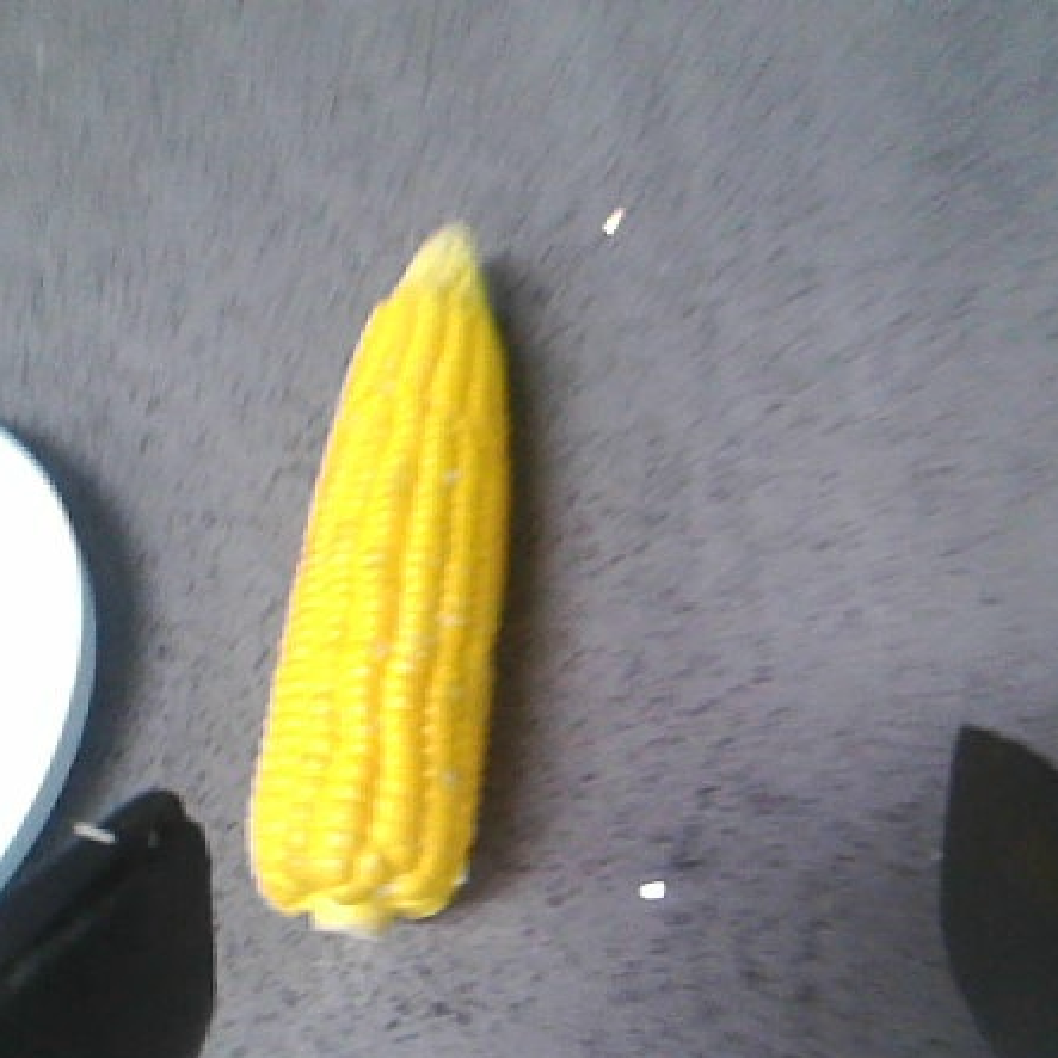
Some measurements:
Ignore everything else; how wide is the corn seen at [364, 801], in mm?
I'd estimate 46mm.
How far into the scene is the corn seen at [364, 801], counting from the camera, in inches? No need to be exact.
9in.
